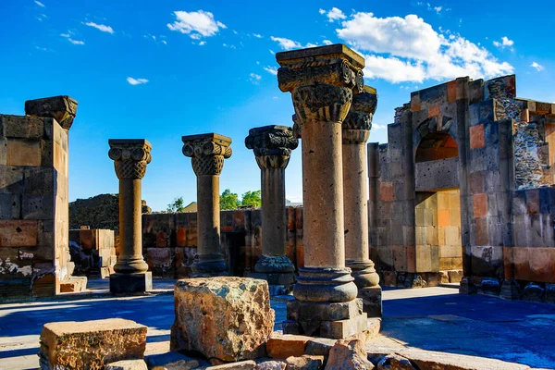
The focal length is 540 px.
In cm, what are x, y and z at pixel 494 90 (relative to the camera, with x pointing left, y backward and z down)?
(-497, -1230, -217)

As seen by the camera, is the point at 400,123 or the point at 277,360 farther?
the point at 400,123

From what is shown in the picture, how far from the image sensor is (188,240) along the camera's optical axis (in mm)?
18219

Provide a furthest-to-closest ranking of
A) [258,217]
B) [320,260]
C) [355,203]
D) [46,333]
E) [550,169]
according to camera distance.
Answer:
1. [258,217]
2. [550,169]
3. [355,203]
4. [320,260]
5. [46,333]

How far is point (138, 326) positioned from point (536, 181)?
31.3 ft

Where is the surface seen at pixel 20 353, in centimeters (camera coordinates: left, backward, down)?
(284, -593, 187)

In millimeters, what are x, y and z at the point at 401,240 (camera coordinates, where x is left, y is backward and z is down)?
(-3366, -14516, 1514)

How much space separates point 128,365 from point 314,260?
2.62 m

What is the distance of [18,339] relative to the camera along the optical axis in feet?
21.9

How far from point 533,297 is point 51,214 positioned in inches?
388

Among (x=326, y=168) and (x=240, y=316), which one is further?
(x=326, y=168)

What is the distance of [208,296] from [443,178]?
387 inches

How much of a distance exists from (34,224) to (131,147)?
2.95 m

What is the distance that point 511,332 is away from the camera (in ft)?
23.7

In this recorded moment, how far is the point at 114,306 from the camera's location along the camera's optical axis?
9.94m

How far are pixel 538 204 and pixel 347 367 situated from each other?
7.58 meters

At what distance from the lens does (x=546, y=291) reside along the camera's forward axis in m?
10.6

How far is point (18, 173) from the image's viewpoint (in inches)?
418

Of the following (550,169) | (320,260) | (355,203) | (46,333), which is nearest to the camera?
(46,333)

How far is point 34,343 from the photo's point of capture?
6461mm

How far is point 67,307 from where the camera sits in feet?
31.7

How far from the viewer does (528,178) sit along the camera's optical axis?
1150 centimetres

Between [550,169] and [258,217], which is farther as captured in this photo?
[258,217]
